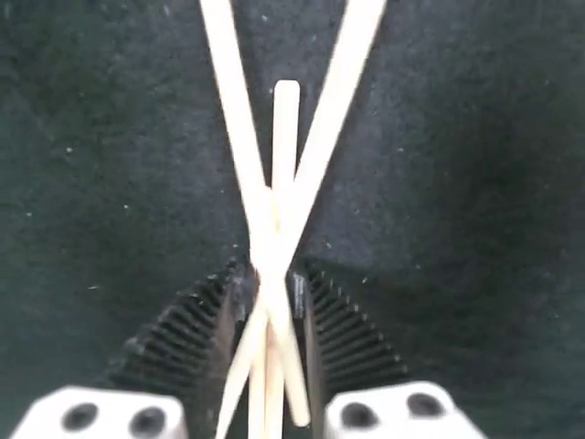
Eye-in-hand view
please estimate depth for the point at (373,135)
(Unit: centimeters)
Somewhere near 10.4 cm.
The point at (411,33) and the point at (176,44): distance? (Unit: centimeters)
I'd say 5.4 cm.
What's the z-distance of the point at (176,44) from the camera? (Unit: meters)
0.096 m from the camera.
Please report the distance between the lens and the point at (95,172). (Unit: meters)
It's about 0.108 m away.
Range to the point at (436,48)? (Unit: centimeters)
Approximately 9.6 cm.
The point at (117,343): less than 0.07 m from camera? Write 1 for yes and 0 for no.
0
